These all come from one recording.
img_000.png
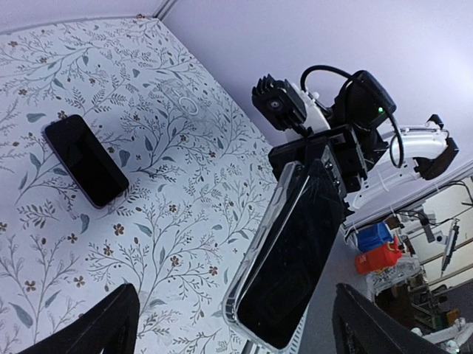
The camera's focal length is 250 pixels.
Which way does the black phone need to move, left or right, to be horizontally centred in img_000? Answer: Right.
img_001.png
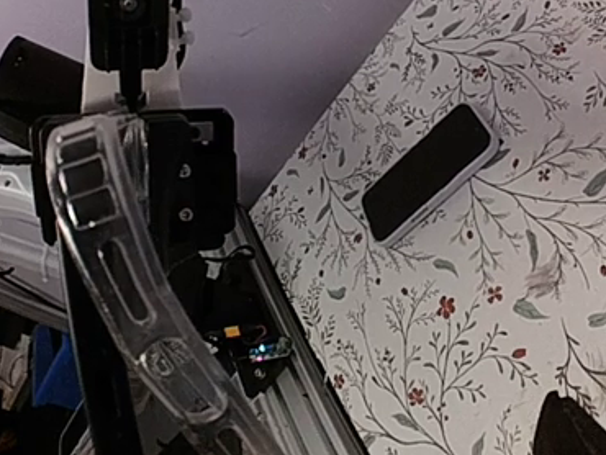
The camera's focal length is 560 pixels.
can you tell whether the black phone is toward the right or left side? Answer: Right.
